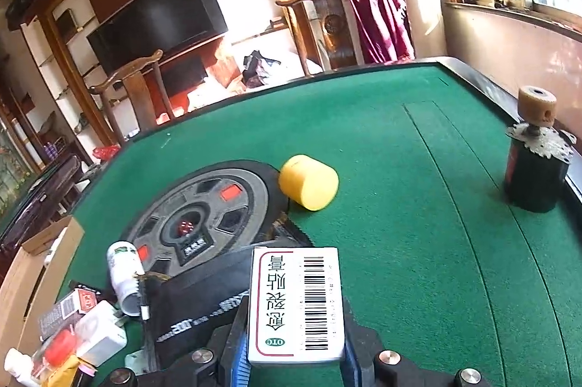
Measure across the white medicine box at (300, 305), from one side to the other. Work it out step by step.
Actual span ≈ 3.4 cm
Opposite edges: (248, 305), (342, 305)
Apparent span = 342 − 248 = 94 px
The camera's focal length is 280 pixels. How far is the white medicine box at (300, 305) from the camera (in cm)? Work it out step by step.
Distance from the camera = focal length × actual span / apparent span = 280 × 3.4 / 94 = 10.1 cm
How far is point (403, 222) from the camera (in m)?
0.20
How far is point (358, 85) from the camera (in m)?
0.44
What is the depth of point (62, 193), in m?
1.38
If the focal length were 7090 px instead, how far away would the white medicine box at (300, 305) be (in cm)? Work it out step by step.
Distance from the camera = focal length × actual span / apparent span = 7090 × 3.4 / 94 = 256.4 cm
